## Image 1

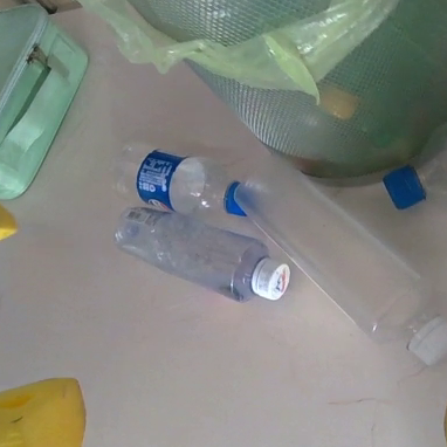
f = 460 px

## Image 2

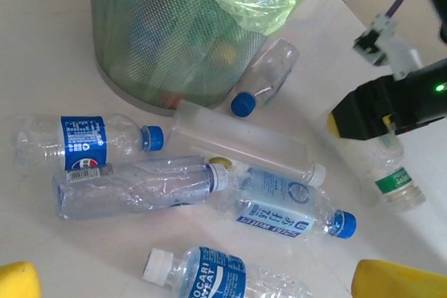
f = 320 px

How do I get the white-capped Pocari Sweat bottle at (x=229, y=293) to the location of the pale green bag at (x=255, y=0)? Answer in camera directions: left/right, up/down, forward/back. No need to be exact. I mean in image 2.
Right 20 millimeters, up 251 millimeters and back 13 millimeters.

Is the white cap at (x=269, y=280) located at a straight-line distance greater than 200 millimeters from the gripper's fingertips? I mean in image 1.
Yes.

